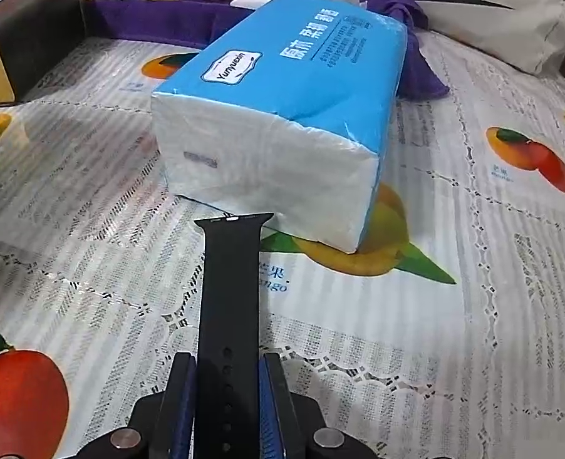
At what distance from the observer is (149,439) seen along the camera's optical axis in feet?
0.23

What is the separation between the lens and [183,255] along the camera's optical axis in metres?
0.15

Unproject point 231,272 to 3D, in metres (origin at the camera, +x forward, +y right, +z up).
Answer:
(0.143, -0.019, -0.016)

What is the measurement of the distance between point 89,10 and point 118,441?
34.5 cm

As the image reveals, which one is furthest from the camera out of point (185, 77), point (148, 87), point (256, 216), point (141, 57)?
point (141, 57)

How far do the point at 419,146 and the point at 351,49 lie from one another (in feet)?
0.27

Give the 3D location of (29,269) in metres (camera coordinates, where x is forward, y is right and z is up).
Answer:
(0.137, -0.106, -0.015)

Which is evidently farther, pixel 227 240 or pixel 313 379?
pixel 227 240

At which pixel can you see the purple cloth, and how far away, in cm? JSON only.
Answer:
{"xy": [155, 27], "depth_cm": 27.4}

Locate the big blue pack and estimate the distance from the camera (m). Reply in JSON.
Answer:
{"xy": [281, 104], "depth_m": 0.129}

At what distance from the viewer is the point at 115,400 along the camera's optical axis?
0.363 ft

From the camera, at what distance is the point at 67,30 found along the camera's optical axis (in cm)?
25.7

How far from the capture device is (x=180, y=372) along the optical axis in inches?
3.96

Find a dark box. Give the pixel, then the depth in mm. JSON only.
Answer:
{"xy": [11, 41], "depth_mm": 194}

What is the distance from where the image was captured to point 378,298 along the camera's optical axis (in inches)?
5.83

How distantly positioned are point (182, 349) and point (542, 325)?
16.0cm

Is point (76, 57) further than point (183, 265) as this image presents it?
Yes

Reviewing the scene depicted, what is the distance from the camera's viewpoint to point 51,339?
0.394 feet

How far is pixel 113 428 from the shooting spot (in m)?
0.10

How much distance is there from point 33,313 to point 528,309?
0.708 feet
